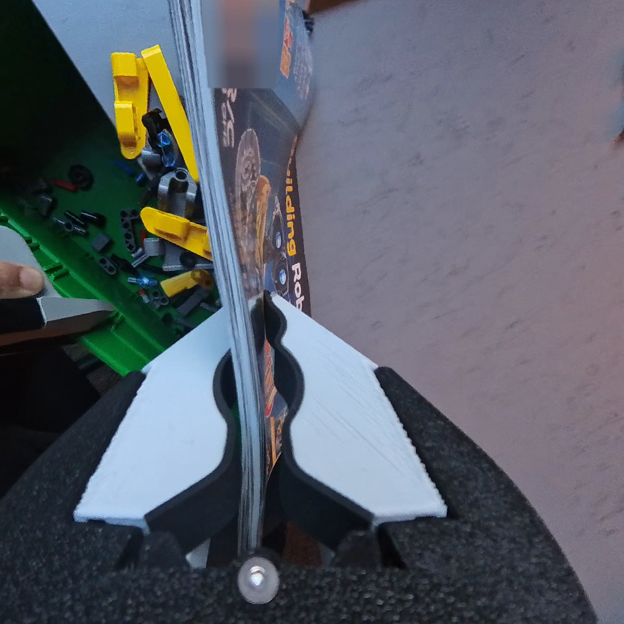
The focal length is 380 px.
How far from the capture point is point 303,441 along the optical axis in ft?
0.250

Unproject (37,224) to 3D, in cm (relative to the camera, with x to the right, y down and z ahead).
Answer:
(-18.5, -5.8, 23.5)

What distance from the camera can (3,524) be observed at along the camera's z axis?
0.053 metres

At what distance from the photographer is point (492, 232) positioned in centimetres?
22.6

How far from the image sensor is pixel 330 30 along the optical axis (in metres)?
0.180

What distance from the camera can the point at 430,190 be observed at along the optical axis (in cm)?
21.1

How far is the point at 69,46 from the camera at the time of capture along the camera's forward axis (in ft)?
0.499

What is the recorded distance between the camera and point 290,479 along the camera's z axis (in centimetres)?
7.1

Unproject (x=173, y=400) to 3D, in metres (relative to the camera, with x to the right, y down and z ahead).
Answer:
(-0.032, 0.020, 0.081)

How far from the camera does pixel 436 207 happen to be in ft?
0.703

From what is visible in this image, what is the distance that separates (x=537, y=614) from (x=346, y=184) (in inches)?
7.00

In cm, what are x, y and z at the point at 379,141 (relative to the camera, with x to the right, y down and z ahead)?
(3.0, -8.2, 19.8)

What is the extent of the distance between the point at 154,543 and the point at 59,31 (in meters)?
0.195

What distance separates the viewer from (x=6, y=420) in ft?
1.043

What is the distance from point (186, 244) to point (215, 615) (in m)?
0.156
